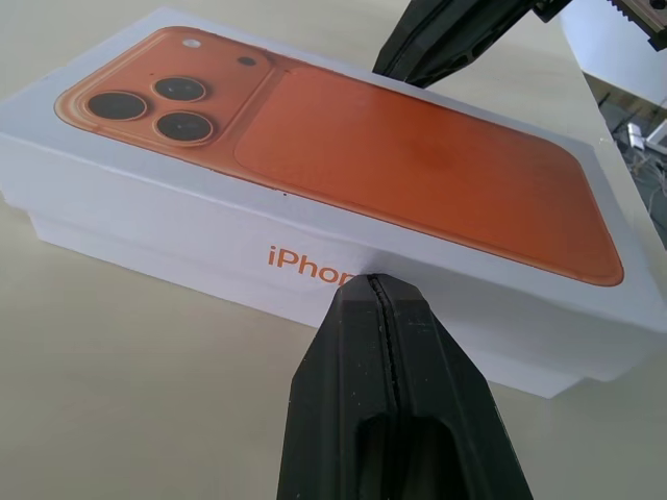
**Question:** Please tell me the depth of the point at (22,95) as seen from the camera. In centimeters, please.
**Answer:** 10.6 centimeters

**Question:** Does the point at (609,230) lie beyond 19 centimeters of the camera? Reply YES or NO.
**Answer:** NO

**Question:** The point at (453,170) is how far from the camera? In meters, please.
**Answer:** 0.123 meters

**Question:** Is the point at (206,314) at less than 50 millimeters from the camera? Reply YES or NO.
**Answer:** NO

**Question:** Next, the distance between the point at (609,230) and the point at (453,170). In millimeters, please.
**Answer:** 49 millimeters

